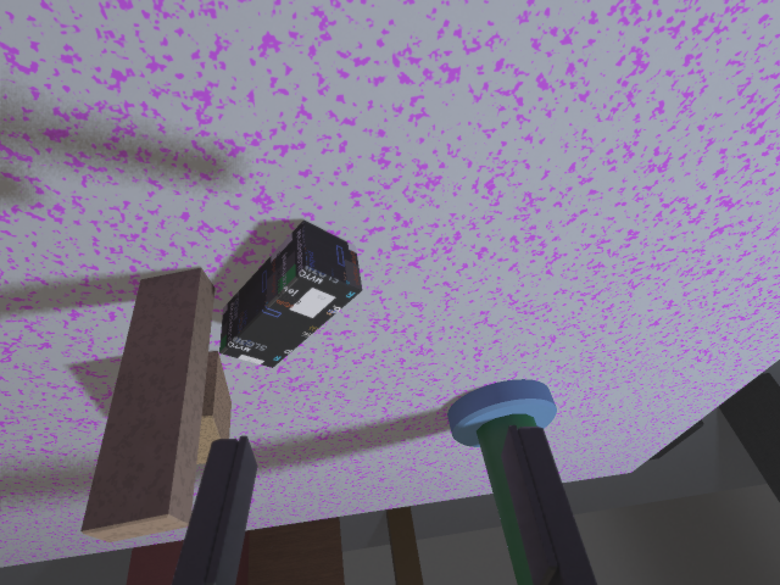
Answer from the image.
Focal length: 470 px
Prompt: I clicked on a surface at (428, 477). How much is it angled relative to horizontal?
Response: 0 deg.

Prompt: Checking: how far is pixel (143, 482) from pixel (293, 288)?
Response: 3.5in.

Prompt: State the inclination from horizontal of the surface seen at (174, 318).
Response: 90 deg.

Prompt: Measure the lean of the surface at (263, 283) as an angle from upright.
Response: 0 deg.

